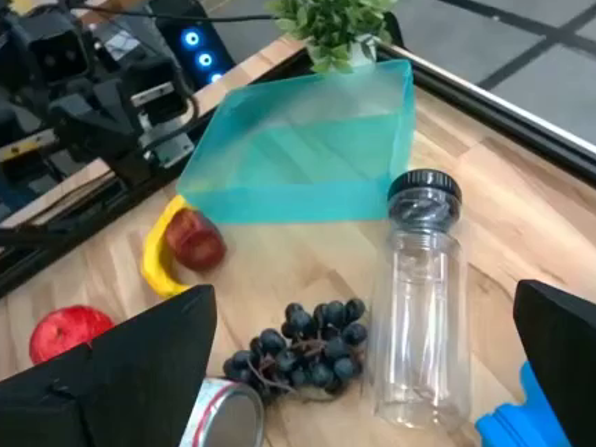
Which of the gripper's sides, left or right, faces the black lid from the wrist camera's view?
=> right
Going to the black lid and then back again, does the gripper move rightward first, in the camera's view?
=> yes
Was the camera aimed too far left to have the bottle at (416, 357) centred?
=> yes
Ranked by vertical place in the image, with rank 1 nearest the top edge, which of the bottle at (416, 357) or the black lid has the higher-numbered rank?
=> the bottle
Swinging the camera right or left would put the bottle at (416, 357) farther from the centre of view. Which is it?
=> left
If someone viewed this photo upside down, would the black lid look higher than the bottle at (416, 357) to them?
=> no
